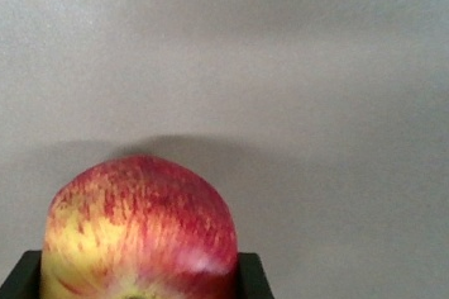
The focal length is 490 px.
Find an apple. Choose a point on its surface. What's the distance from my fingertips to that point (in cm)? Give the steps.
Where the fingertips would meet: pixel (140, 292), depth: about 16.4 cm
Apple: pixel (139, 254), depth: about 13.5 cm
Forward = object depth - fingertip depth = 13.5 - 16.4 = -2.9 cm
Right of the fingertips: about 0.2 cm
Down from the fingertips: about -2.2 cm
Distance = sqrt(forward^2 + right^2 + down^2) = sqrt((-2.9)^2 + 0.2^2 + (-2.2)^2) = 3.6 cm
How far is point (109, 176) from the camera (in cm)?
15.5
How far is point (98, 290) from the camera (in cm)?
13.4
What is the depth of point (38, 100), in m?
0.20
